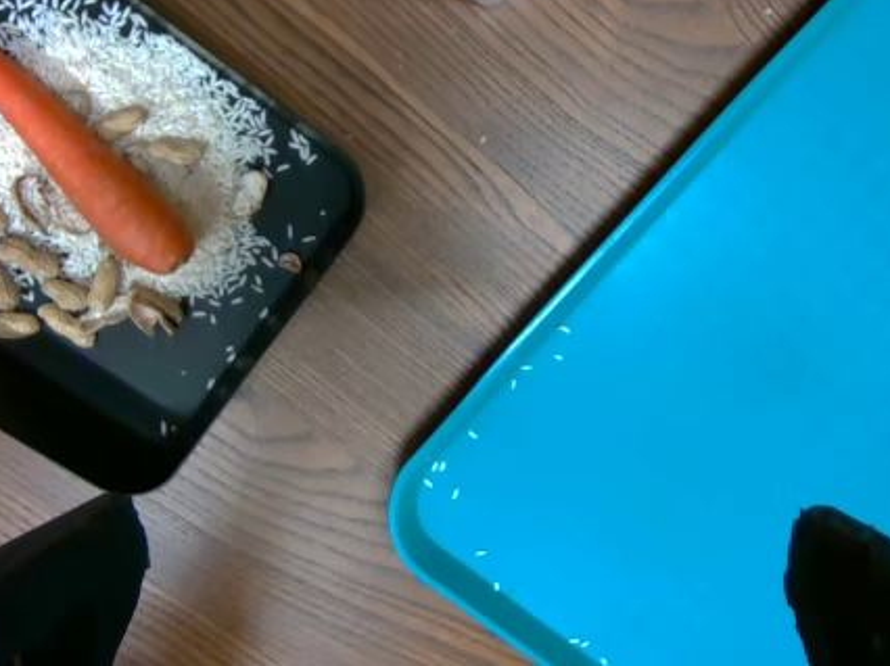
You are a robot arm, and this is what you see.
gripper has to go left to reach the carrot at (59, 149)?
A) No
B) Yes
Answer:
B)
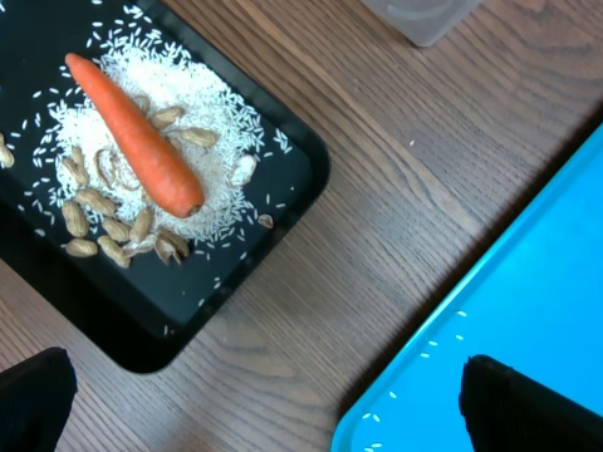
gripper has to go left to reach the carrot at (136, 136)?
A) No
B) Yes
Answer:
B)
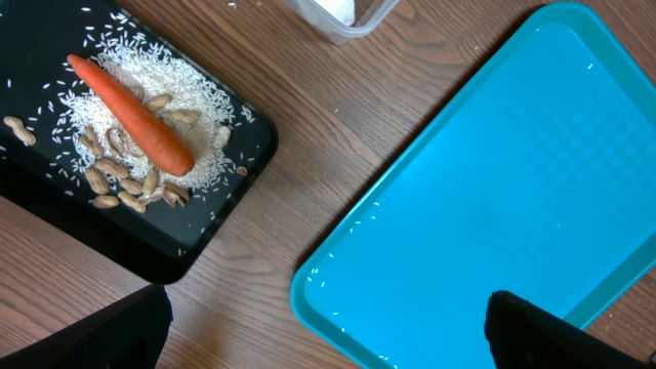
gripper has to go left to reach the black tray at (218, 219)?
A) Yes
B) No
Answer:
A)
